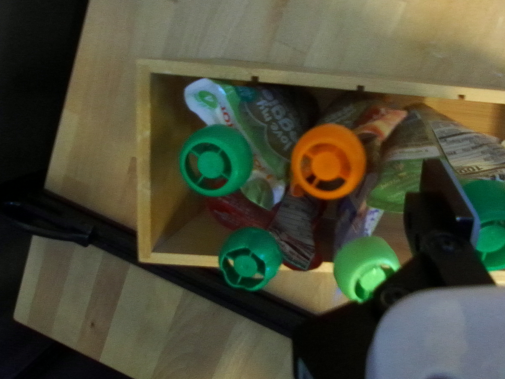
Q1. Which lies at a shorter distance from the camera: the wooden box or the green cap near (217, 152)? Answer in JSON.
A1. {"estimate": "green cap"}

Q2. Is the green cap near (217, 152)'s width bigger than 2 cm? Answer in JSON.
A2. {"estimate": true}

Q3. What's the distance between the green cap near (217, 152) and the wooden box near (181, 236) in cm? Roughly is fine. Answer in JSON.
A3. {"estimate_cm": 13}

